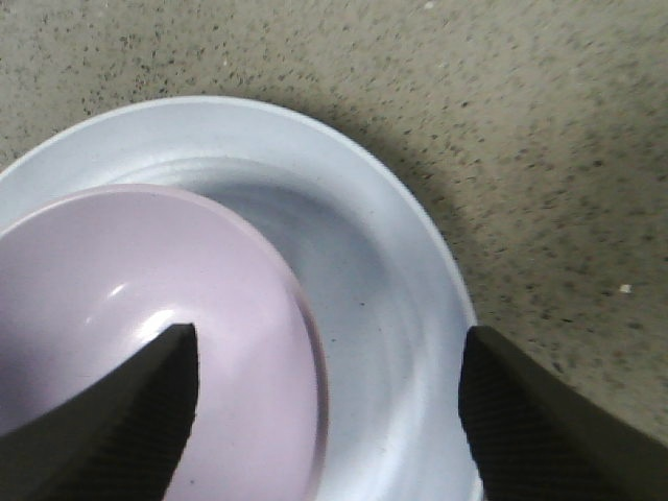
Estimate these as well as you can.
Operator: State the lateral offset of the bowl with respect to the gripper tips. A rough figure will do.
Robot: Left: 8 cm.
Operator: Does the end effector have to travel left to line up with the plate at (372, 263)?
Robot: No.
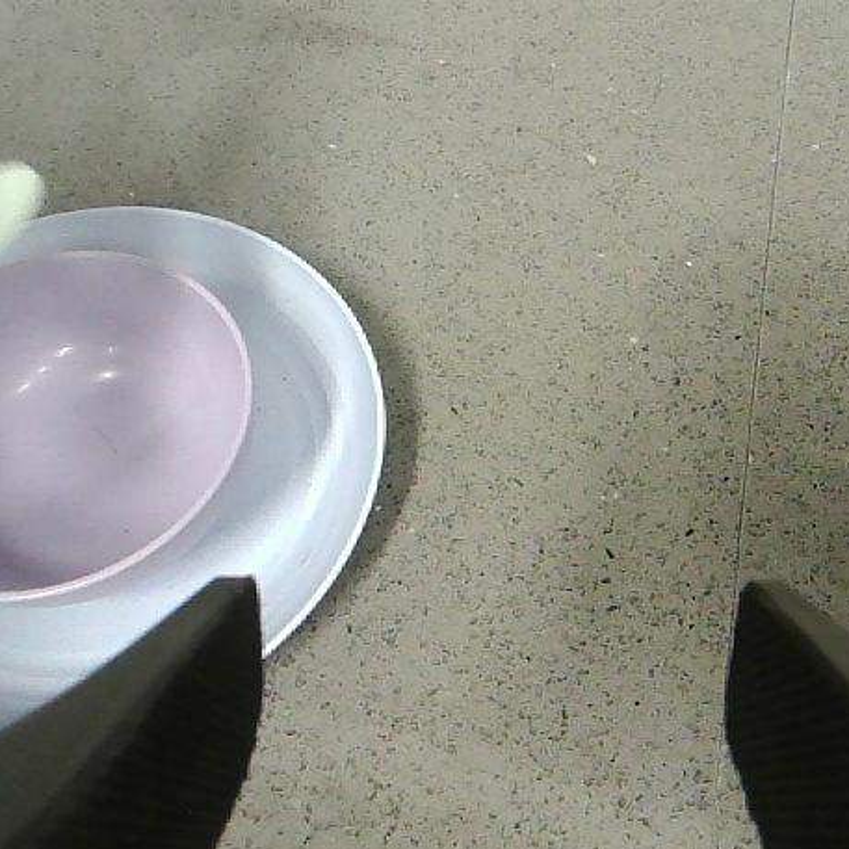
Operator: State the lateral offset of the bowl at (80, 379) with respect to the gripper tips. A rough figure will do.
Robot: Left: 17 cm.
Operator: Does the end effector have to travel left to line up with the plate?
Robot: Yes.
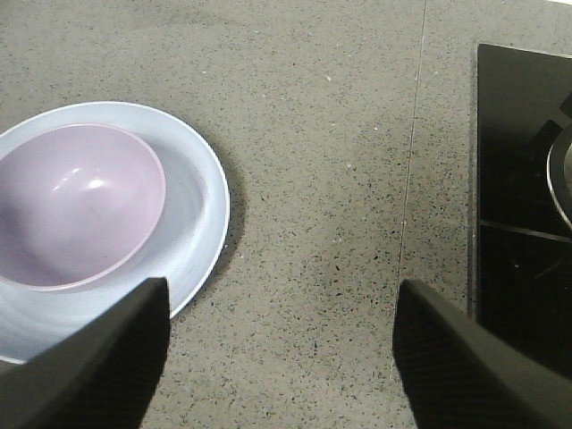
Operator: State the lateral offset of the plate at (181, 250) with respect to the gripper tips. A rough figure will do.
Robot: Left: 8 cm.
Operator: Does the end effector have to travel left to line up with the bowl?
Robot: Yes.
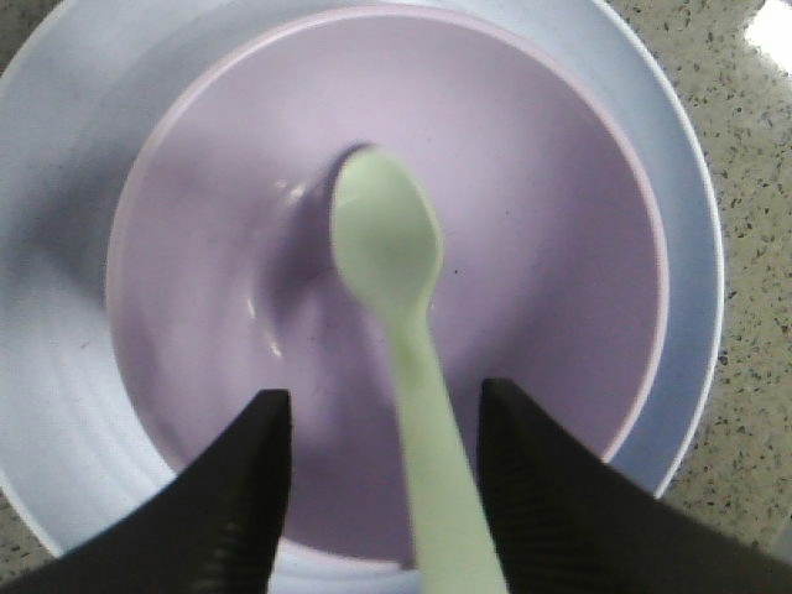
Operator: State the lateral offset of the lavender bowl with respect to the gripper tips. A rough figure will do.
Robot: Left: 4 cm.
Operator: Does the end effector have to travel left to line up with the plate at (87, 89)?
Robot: Yes.
